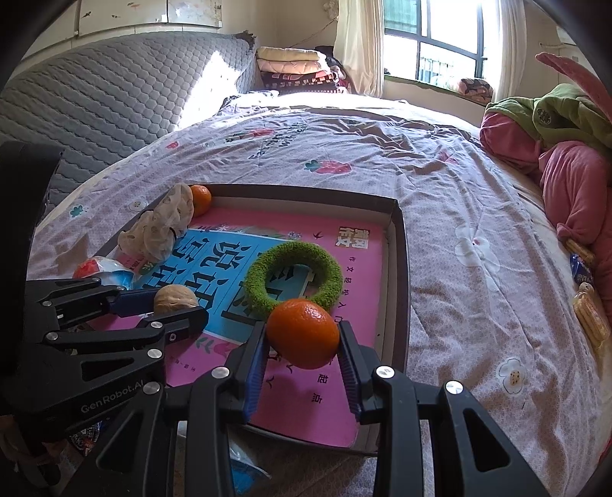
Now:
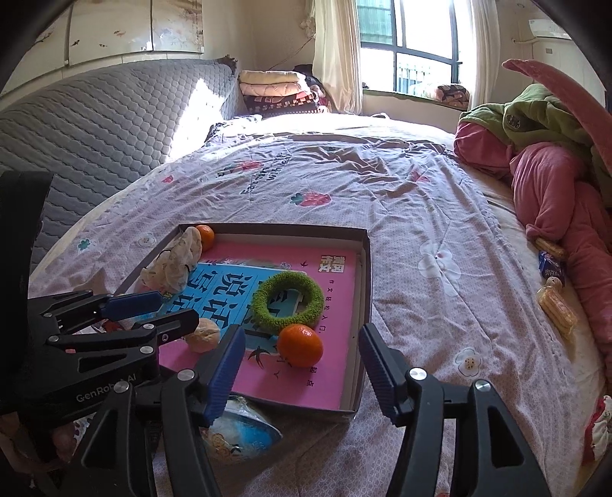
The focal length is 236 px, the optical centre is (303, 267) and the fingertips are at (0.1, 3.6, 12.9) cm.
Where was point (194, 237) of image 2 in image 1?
[183, 196]
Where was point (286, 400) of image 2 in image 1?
[281, 425]
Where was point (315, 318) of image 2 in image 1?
[331, 305]
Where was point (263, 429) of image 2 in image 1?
[243, 471]
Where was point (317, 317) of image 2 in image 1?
[333, 304]
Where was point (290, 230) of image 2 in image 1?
[303, 194]
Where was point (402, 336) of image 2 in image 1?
[441, 337]
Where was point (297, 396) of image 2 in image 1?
[298, 419]
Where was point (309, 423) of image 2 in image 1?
[311, 454]
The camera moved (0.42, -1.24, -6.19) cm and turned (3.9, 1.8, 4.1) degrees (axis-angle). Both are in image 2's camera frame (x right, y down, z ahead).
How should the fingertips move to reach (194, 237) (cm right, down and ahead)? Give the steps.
Same point in image 1: (183, 196)
Lens distortion: too large to triangulate
Estimated depth ≈ 27.3 cm
Right of the camera ≈ -13.8 cm
Down from the camera ≈ -3.7 cm
Offset = (right, down, depth) − fingertips = (-13.8, -3.7, 27.3) − (0.1, 3.6, 12.9) = (-13.9, -7.3, 14.4) cm
Between the fingers? no
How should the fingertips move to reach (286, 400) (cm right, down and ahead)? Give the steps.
Same point in image 1: (281, 425)
Lens distortion: large, but it has little effect on this depth
Corrected for the turn = (281, 425) rotated by (-3.9, -1.8, -4.1) degrees = (285, 451)
Disparity in y = 451 − 400 = 51 px
Pixels from centre = 451 − 267 = 184 px
Depth = (focal length × move down − pixels from centre × move ahead) ÷ disparity = (236 × (-1.24) − 184 × (-6.19)) ÷ 51 = (-292.64 − (-1138.96)) ÷ 51 = 846.32 ÷ 51 = 16.6 cm
Right of the camera ≈ -1.4 cm
Down from the camera ≈ 10.5 cm
Offset = (right, down, depth) − fingertips = (-1.4, 10.5, 16.6) − (0.1, 3.6, 12.9) = (-1.5, 6.9, 3.7) cm
Between the fingers? no
